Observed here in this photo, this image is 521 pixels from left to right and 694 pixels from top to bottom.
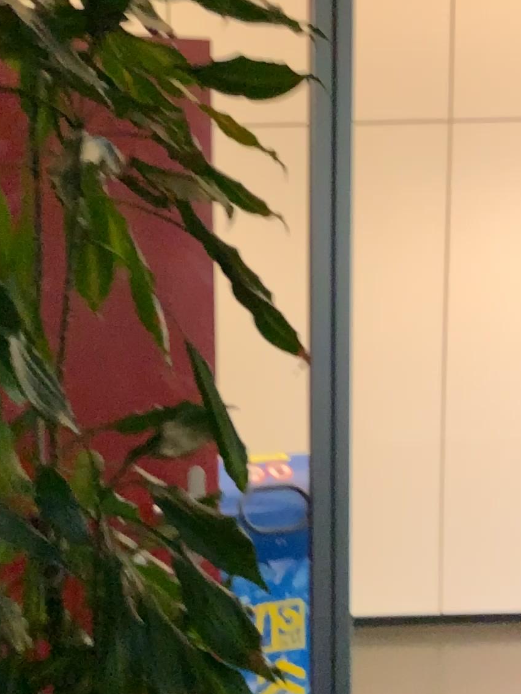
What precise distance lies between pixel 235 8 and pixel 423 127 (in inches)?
112

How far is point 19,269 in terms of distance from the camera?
50.5 inches

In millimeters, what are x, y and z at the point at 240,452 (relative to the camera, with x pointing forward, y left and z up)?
(1223, 25, -132)

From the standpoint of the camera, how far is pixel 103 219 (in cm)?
105

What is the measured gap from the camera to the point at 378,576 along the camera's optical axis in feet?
13.9

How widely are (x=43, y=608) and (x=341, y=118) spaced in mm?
1059

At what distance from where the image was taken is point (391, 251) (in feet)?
13.5

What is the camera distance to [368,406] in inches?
164

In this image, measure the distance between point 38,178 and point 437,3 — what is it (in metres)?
3.12

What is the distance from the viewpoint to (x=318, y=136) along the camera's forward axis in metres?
1.87

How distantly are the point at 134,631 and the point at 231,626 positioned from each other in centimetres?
14

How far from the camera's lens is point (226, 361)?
3831 millimetres

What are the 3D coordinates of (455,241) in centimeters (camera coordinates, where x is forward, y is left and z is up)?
(414, -80, 43)

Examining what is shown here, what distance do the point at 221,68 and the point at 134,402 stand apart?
4.05ft

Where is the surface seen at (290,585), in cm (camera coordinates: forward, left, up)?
(253, -8, -62)

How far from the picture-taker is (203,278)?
7.39ft

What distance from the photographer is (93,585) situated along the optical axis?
1.04 m
